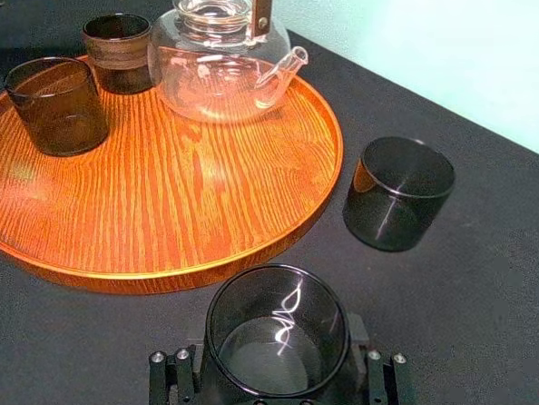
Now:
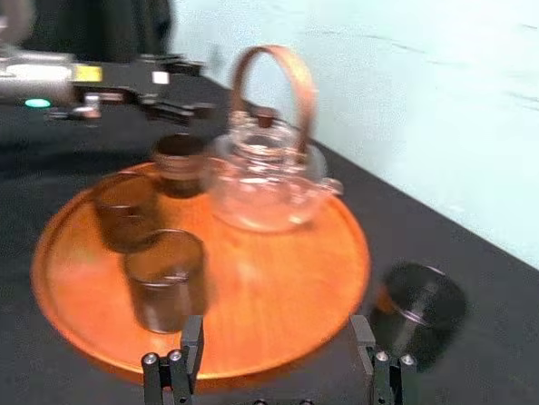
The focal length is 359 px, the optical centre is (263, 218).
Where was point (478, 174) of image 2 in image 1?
[462, 42]
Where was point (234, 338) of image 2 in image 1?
[199, 235]
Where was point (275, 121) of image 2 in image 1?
out of view
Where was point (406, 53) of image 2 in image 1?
out of view
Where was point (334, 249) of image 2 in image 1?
[305, 136]
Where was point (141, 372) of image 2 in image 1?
[92, 277]
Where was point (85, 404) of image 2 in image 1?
[33, 318]
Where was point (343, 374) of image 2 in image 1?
[321, 261]
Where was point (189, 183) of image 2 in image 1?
[132, 74]
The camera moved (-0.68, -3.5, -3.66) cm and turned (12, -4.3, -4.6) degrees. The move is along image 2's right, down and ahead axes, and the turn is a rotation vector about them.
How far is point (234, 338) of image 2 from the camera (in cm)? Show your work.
In image 1: (199, 235)
Lens distortion: small
Corrected for the turn = (199, 235) rotated by (-12, 4.3, 4.6) degrees = (221, 307)
Parallax in y = 307 - 338 = -31 px
Pixels from centre = 307 - 218 = 89 px
Depth = (focal length * move down - pixels from centre * move ahead) / parallax = (359 * (-3.5) - 89 * (-3.66)) / (-31) = (-1256.5 - (-325.74)) / (-31) = -930.76 / (-31) = 30.0 cm
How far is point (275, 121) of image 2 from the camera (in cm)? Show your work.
In image 1: out of view, so can't triangulate
Estimated depth ≈ 37.7 cm
